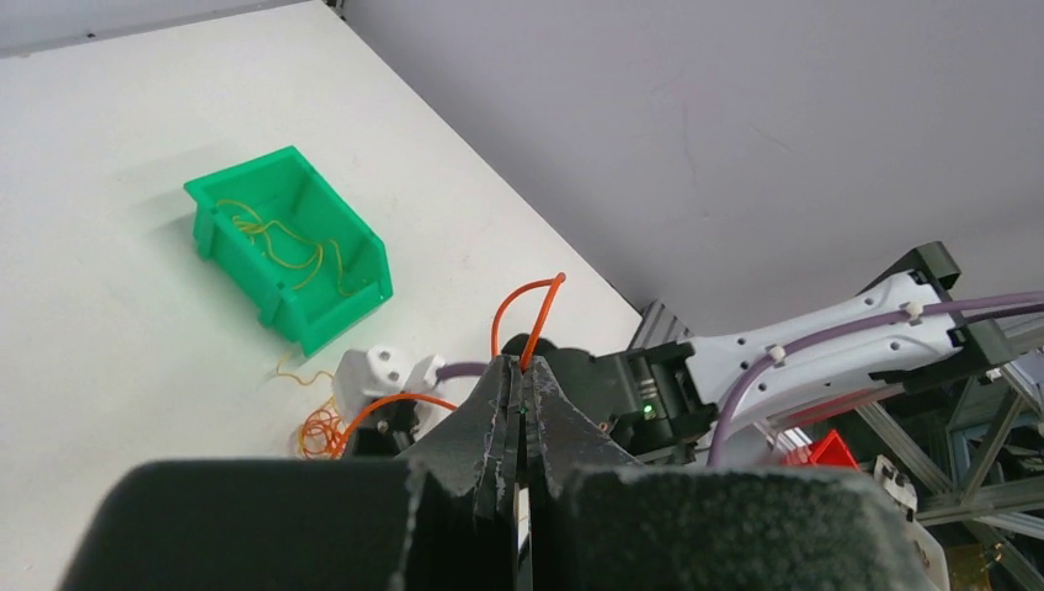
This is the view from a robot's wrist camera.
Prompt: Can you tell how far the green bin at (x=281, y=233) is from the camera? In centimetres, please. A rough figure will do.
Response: 57

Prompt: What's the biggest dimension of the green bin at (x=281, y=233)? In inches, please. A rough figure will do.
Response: 7

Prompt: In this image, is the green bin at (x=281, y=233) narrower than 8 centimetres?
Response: no

